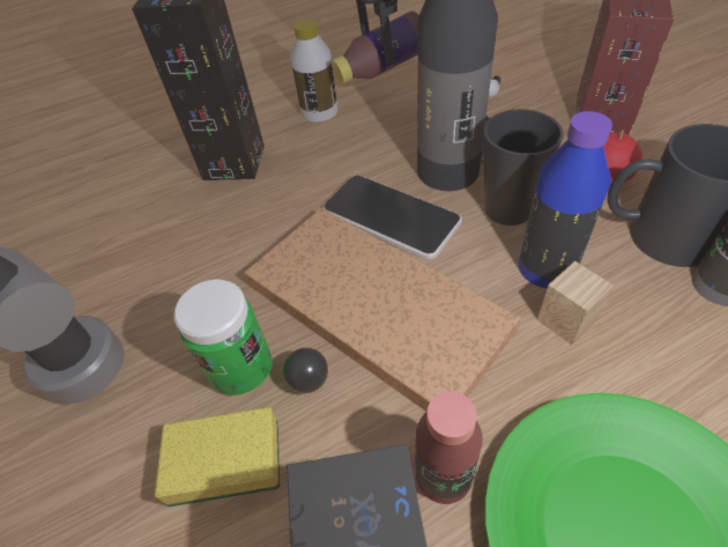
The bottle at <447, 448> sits 32.2 centimeters from the camera.
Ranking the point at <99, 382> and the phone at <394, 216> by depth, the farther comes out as the phone at <394, 216>.
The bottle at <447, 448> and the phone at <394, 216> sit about 31.1 centimeters from each other.
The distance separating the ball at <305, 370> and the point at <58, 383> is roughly 21.6 centimeters.
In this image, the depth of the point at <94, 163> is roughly 70.0 centimeters.
